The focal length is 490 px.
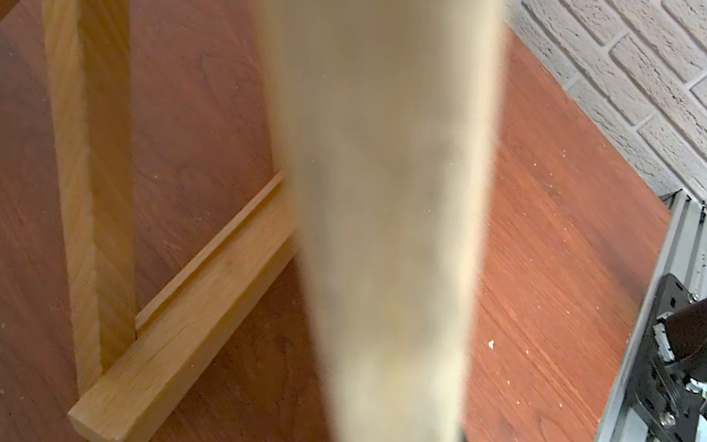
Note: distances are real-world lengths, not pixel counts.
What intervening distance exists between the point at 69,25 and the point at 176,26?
247 mm

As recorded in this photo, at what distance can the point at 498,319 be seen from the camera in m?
0.392

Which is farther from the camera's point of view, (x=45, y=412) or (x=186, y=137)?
(x=186, y=137)

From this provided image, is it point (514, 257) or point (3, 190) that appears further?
point (514, 257)

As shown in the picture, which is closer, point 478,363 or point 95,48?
point 95,48

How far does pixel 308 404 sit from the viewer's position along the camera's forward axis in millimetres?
300

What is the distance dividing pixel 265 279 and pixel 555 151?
38.4 centimetres

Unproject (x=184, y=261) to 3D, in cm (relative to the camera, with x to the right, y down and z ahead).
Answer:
(-9.5, 2.0, 30.3)

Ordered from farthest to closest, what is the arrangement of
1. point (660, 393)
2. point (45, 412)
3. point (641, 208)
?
point (641, 208) → point (660, 393) → point (45, 412)

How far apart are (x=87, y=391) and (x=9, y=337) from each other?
4.7cm

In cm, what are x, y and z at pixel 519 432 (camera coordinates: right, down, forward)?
(11.8, 13.7, 35.7)

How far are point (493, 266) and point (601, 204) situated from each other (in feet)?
0.704

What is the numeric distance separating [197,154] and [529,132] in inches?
14.28

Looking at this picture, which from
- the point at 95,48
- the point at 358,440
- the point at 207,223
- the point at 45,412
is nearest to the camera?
the point at 358,440

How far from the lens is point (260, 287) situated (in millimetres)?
298

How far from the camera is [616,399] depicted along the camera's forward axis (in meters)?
0.413

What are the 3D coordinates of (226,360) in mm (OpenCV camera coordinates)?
(-66, 69, 291)

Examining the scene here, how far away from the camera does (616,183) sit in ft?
1.893

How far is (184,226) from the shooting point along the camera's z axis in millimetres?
311

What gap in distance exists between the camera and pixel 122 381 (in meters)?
0.242

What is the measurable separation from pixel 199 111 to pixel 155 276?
0.115 meters

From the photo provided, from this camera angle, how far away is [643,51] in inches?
24.46

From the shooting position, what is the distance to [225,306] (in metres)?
0.275
